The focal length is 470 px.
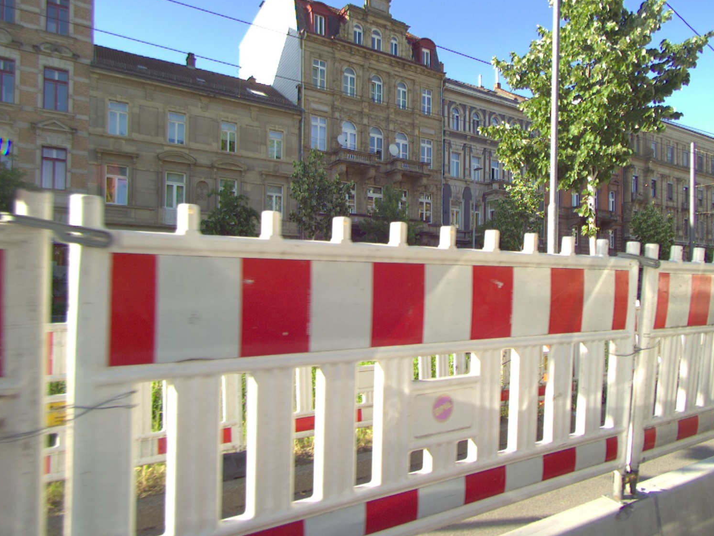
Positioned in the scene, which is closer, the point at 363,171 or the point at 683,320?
the point at 683,320

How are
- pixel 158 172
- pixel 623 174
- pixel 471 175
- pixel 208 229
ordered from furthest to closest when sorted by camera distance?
pixel 623 174
pixel 471 175
pixel 158 172
pixel 208 229

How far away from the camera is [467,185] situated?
38498mm

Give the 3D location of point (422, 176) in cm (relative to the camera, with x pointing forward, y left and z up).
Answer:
(3475, -485, 648)

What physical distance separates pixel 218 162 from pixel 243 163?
1522 mm

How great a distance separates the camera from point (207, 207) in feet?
92.0

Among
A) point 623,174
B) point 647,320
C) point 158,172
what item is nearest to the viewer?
point 647,320

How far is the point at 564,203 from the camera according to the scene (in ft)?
146

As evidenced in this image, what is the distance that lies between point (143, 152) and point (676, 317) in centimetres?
2833

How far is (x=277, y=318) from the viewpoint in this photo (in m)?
13.0

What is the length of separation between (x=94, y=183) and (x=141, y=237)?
3.49 metres

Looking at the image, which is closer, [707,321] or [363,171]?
[707,321]

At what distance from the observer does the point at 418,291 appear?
1568 millimetres

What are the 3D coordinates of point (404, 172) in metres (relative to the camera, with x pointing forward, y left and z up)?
(34.58, -3.50, 6.68)

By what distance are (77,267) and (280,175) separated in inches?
1187

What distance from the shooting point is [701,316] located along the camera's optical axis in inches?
96.2

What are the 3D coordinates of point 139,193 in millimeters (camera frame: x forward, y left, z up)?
(26279, 12050, 3965)

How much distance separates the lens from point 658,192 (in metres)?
53.0

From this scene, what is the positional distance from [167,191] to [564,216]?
3502cm

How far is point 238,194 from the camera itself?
933 inches

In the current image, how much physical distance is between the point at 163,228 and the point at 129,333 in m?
25.8

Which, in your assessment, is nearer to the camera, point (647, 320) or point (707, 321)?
point (647, 320)

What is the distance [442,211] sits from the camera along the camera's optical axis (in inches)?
1466
